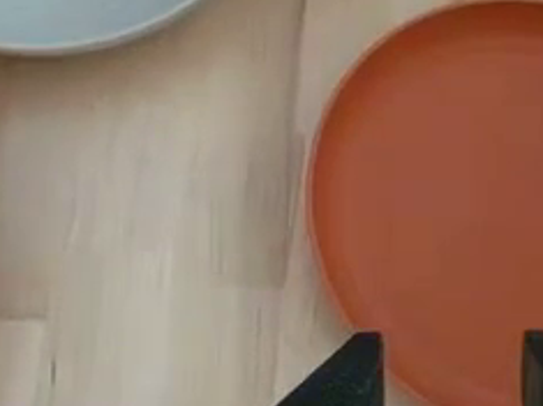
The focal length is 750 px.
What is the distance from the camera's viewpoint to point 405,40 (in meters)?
0.331

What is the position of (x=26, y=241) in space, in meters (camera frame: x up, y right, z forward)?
(-0.016, -0.098, 0.328)

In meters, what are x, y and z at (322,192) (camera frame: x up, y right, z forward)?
(0.004, 0.022, 0.311)

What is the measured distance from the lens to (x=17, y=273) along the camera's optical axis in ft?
1.059

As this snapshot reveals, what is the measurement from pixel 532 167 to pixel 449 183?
0.040 m

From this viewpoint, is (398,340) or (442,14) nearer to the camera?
(398,340)

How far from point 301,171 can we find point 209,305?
0.234ft

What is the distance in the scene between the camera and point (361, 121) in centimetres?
32.5

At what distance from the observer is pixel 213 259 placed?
32.4 centimetres

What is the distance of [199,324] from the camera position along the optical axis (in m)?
0.314

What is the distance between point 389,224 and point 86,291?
0.417 feet

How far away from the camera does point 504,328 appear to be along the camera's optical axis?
0.302m

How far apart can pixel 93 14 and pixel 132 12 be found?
17 mm

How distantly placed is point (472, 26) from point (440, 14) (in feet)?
0.058

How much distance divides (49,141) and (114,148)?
27mm

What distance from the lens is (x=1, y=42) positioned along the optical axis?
0.337 m

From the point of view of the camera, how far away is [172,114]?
34.7 centimetres

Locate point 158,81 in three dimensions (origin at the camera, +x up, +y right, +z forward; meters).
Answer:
(0.054, -0.049, 0.353)

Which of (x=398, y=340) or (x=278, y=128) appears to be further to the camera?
(x=278, y=128)

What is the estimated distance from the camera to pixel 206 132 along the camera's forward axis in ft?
1.129

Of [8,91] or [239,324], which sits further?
[8,91]
